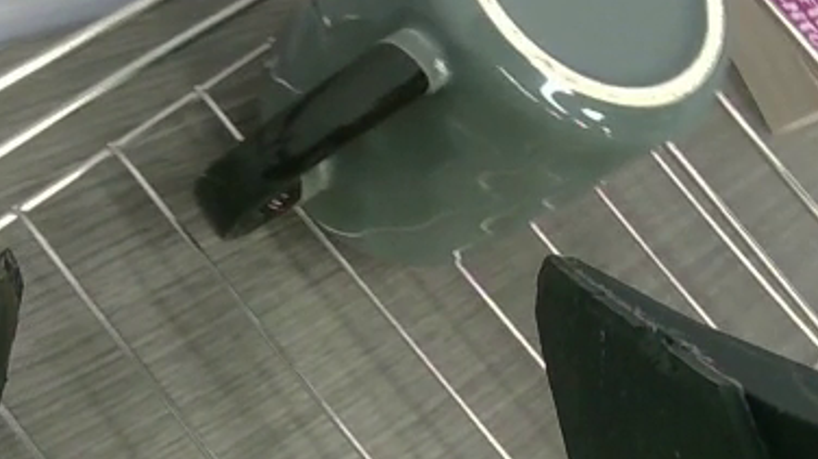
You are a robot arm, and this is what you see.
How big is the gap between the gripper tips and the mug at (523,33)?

About 64 millimeters.

